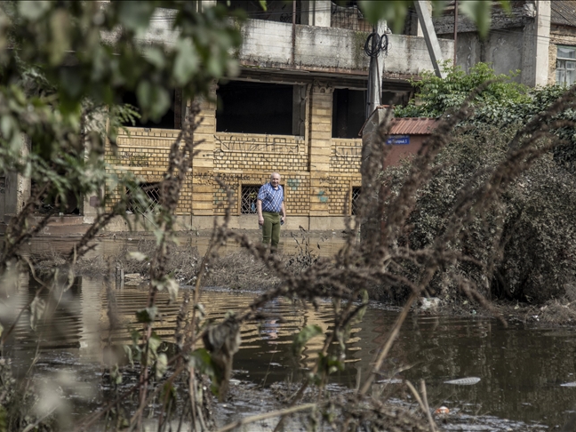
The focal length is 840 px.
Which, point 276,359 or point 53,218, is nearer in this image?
point 276,359

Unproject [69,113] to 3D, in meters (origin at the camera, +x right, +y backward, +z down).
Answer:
(-0.54, -2.08, -0.26)

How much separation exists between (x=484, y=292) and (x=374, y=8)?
9.34 meters

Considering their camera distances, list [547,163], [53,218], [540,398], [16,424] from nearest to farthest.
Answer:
[16,424], [540,398], [547,163], [53,218]

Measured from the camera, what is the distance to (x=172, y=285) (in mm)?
3912

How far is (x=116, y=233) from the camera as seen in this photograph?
24.2m

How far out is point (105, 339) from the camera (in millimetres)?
8174

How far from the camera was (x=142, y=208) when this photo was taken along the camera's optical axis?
407 cm

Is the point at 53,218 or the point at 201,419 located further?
the point at 53,218

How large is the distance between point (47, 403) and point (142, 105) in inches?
160

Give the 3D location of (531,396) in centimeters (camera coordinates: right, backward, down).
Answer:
(190, -655, 140)

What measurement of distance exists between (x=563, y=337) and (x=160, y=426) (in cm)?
615

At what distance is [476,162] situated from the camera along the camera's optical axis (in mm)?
11105

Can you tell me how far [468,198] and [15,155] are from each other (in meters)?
2.03

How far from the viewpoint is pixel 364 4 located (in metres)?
2.05

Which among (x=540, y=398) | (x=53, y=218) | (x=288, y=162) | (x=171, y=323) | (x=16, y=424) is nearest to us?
(x=16, y=424)

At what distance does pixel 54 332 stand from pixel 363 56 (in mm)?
19996

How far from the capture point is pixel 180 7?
204 cm

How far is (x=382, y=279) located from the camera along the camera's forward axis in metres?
3.70

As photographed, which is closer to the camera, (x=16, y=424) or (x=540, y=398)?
(x=16, y=424)

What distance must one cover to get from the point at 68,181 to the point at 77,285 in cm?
966

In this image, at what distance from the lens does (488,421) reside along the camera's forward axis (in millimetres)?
5796

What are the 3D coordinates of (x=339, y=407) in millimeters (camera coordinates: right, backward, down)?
(260, -4268, 975)
